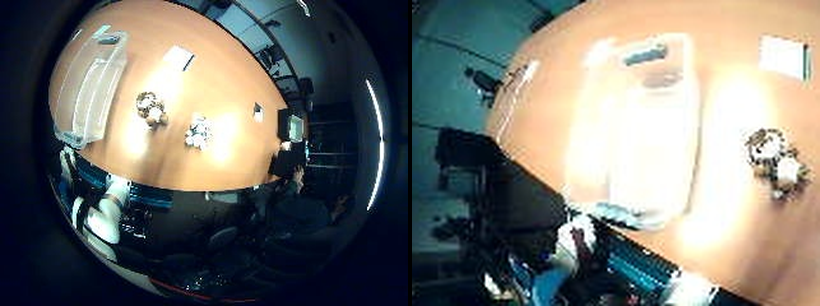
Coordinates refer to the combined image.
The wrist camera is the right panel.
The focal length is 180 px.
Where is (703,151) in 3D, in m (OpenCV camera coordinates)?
(0.233, -0.011, 0.448)

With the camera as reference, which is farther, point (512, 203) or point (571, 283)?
point (512, 203)

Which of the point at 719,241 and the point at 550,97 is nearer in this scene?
the point at 719,241

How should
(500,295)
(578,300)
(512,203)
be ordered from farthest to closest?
(512,203) > (500,295) > (578,300)

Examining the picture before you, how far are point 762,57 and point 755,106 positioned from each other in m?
0.189

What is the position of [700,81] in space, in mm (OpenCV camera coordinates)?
(251, -235, 510)

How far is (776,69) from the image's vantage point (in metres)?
0.376

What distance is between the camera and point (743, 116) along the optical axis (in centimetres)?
40.7

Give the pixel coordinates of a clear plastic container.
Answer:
[634, 121]

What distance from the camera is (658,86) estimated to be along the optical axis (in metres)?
0.580

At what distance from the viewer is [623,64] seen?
1.761 ft

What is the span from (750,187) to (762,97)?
25.4cm

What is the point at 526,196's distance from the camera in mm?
2608

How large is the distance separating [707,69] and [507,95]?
1868 millimetres

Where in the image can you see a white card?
[783,55]

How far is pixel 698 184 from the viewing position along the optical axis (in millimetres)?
430

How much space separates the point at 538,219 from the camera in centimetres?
228.2

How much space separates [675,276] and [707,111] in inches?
19.41

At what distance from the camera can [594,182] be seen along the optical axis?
0.540 metres
